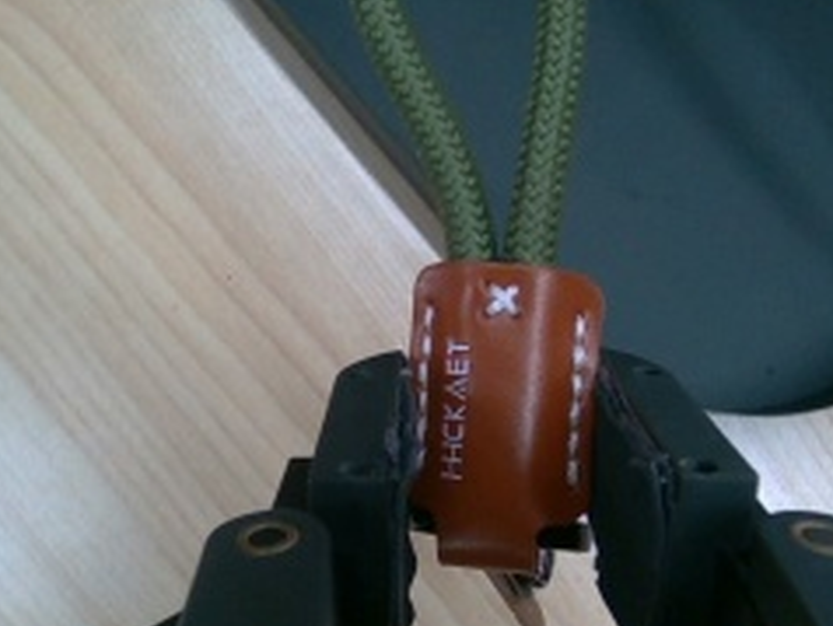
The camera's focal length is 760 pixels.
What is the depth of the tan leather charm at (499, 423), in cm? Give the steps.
Physical size ≈ 3.7 cm
Edges: (490, 567), (511, 263)
Size in pixels = √((511 - 490)² + (567 - 263)²) = 305 px
Depth = focal length × physical size / size in pixels = 760 × 3.7 / 305 = 9.2 cm
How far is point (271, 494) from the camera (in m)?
0.226
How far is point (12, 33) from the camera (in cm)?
23.7
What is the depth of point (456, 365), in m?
0.093
